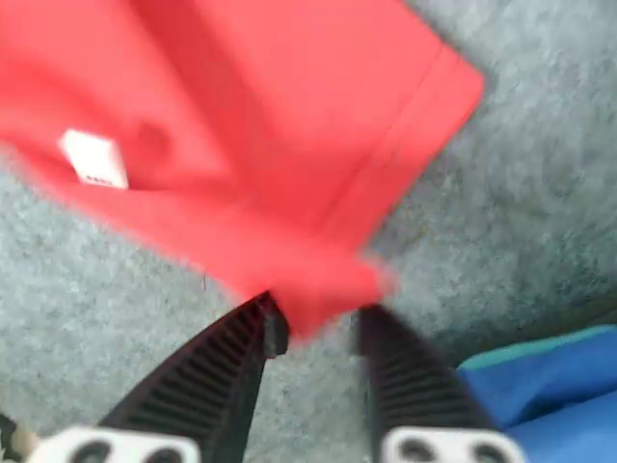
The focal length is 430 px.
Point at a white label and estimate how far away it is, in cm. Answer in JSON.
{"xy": [94, 156], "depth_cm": 15.0}
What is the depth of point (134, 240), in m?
0.181
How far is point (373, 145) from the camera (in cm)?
15.6
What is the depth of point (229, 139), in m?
0.154
